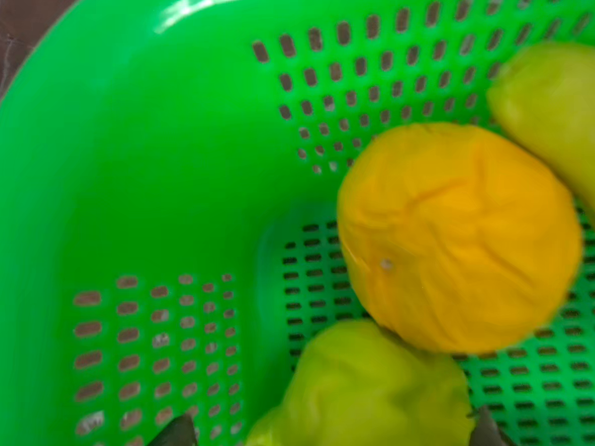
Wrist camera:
In this picture, how far from the camera is the green basket?
(A) 14.5 cm
(B) 8.8 cm
Answer: B
How wide is the round orange-yellow fruit, for grasping purposes?
(A) 6.8 cm
(B) 4.5 cm
(C) 3.0 cm
(D) 10.1 cm
Answer: A
Give me the range from the camera to the round orange-yellow fruit.
(A) 8.7 cm
(B) 14.4 cm
Answer: A
What's the camera depth reading for the yellow-green pear?
(A) 4.8 cm
(B) 8.5 cm
Answer: B
If you measured straight from the round orange-yellow fruit located at (457, 238) to the yellow-green pear located at (370, 432) with a ruler, what would you get?
(A) 2.4 cm
(B) 5.0 cm
Answer: B
